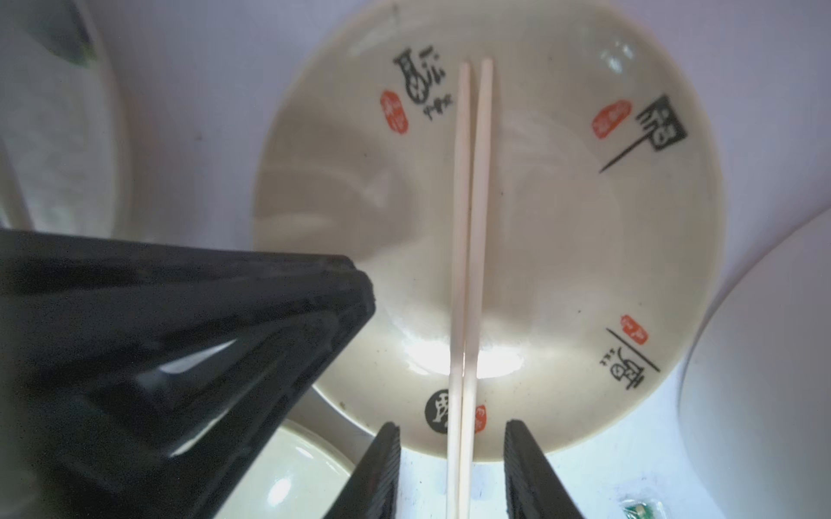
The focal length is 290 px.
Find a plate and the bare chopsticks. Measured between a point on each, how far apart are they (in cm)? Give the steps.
Plate: pixel (630, 247), depth ~ 10.1 cm
Bare chopsticks: pixel (464, 202), depth ~ 9.4 cm
Difference across the image ~ 5.9 cm
Depth difference = 10.1 - 9.4 = 0.7 cm
Total distance = sqrt(difference across the image**2 + depth difference**2) = sqrt(5.9**2 + 0.7**2) = 5.9 cm
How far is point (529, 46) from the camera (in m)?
0.083
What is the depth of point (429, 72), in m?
0.088
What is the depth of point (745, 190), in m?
0.098
